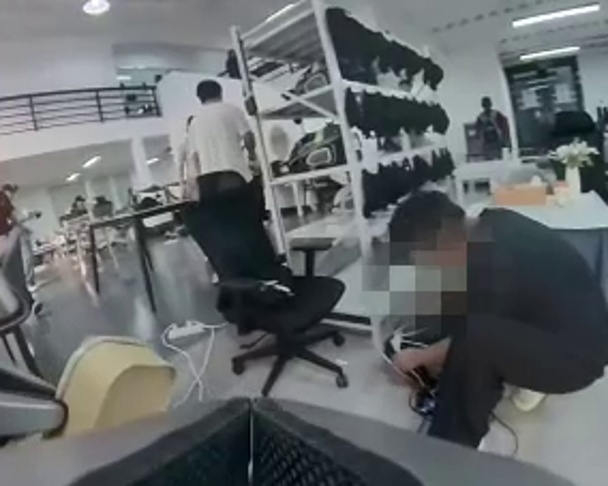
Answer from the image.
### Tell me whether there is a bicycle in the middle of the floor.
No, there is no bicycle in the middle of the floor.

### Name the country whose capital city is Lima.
Lima is the capital of Peru.

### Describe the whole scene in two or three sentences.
This is a large, bright indoor workspace with a pale shiny floor, a railed upper level and tall white shelves filled with dark items. A person in dark clothes crouches on the right handling cables, while someone in a white top stands with their back to the camera near the shelves. A black office chair stands in the middle, and a table with flowers is on the right.

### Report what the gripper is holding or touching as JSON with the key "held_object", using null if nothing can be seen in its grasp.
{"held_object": null}

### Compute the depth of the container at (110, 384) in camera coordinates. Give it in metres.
0.22 m.

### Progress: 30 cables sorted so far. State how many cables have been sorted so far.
So far, 30 cables have been sorted.

